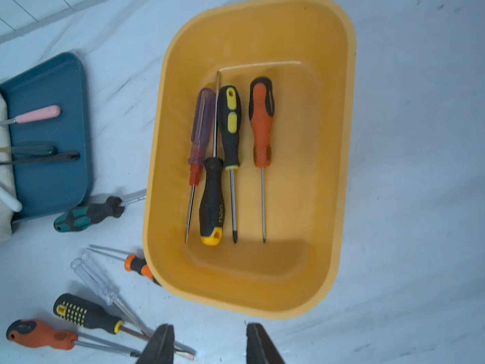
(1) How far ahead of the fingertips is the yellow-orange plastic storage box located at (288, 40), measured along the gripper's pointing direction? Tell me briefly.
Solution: About 21.1 cm.
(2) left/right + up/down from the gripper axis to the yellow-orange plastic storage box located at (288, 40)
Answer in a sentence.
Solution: It's 7.7 cm right and 12.3 cm up in the gripper's frame.
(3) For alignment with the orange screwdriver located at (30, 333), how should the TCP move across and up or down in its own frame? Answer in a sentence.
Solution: The alignment correction needed for the orange screwdriver located at (30, 333) in the end effector's frame is 23.8 cm left and 18.9 cm down.
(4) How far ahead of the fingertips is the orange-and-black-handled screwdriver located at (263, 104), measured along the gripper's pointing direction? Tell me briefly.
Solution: About 18.5 cm.
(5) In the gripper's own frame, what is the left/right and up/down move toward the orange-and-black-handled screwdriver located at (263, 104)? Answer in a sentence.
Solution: You'd move 5.2 cm right and 6.9 cm up.
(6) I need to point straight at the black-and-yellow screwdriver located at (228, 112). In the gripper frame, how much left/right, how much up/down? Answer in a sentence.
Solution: To center the black-and-yellow screwdriver located at (228, 112) on the tool axis, the gripper moves 1.9 cm right and 6.2 cm up.
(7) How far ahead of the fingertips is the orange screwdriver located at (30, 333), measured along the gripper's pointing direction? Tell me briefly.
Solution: About 13.7 cm.
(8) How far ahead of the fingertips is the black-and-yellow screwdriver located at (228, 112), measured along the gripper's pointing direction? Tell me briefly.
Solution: About 19.1 cm.
